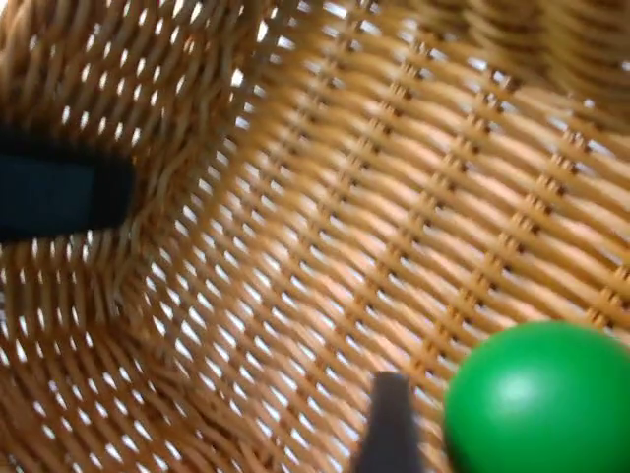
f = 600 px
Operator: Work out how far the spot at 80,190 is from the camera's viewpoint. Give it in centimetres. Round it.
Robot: 18
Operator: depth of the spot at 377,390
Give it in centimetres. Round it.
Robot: 11
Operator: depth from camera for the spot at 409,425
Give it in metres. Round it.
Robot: 0.09
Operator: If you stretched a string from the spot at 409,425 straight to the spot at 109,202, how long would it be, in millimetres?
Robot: 128
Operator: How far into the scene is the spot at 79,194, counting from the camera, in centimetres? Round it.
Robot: 18
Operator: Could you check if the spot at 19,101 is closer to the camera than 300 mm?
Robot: Yes.
